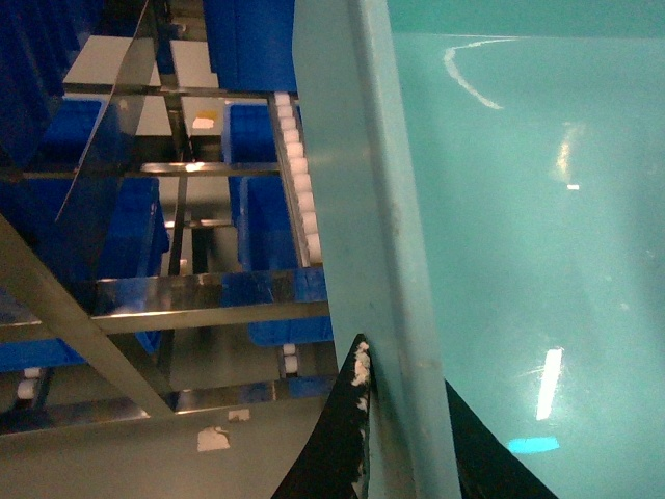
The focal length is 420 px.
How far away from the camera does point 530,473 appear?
62 millimetres

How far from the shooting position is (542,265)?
0.566ft

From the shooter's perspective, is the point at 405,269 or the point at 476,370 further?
the point at 476,370

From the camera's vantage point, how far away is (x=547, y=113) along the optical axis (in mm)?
189

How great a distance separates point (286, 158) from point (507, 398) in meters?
0.411

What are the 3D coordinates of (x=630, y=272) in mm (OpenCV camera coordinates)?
(130, 6, 186)

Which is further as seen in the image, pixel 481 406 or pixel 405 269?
pixel 481 406

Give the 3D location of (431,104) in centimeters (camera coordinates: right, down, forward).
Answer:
(3.9, -6.5, 17.5)

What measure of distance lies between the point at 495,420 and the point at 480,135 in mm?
115

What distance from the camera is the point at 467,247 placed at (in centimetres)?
16.6

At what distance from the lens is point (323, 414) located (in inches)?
2.81

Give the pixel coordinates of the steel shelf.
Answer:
(209, 292)

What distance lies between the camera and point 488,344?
6.31 inches

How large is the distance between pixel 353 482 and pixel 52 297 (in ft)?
1.035

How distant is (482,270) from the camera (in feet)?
0.544

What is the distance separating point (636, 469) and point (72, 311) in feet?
1.158

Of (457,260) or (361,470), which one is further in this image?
(457,260)

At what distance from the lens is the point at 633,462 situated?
0.168 metres
